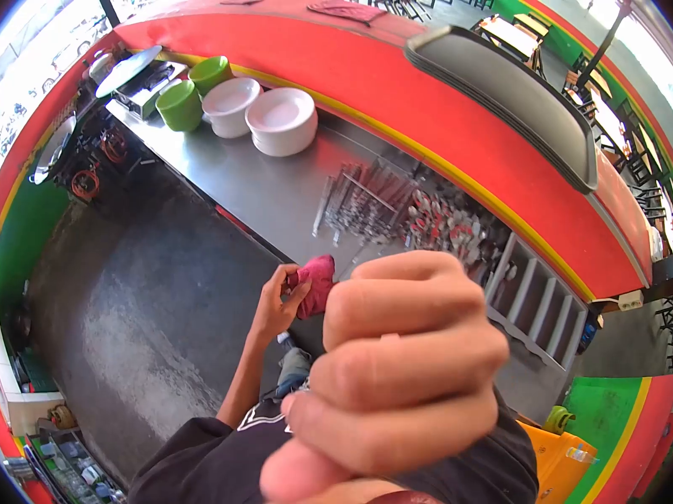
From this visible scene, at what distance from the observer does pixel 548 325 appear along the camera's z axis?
23.87 inches

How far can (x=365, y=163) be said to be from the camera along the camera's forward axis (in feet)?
2.716

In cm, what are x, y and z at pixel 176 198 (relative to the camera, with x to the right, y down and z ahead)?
(-122.9, -41.7, 167.9)

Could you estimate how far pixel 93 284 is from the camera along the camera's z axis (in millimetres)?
1457

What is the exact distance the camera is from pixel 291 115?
2.479 feet

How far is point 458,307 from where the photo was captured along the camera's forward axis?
75 millimetres

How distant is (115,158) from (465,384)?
93.64 inches

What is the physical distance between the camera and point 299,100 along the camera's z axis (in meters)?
0.769

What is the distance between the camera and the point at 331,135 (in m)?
0.931

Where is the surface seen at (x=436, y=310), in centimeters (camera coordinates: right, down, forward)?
(3.0, 1.8, 7.3)

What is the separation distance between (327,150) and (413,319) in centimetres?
90.7

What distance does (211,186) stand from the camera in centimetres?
90.1

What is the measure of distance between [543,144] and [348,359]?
0.560 m

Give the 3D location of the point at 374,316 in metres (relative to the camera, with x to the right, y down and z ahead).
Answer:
(0.011, 0.018, 0.069)

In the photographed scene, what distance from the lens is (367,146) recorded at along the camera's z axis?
0.875 meters

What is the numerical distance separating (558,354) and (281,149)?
3.867ft
